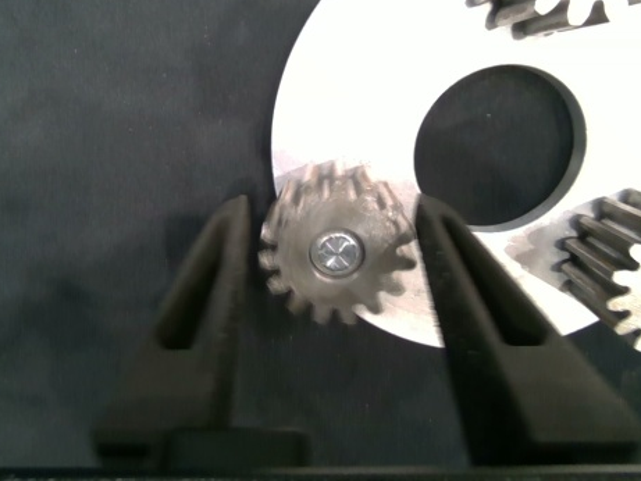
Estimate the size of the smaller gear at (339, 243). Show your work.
Actual size ≈ 3.9 cm
Endpoints: (288, 294), (392, 191)
Size in pixels = √((392 − 288)² + (294 − 191)²) = 146 px
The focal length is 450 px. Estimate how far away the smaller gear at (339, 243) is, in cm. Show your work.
Distance from the camera = focal length × actual size / size in pixels = 450 × 3.9 / 146 = 12.0 cm
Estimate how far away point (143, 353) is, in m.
0.075
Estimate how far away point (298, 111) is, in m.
0.136
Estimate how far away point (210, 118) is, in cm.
14.5
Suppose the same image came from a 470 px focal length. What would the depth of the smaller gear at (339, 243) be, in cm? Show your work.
Distance from the camera = focal length × actual size / size in pixels = 470 × 3.9 / 146 = 12.6 cm
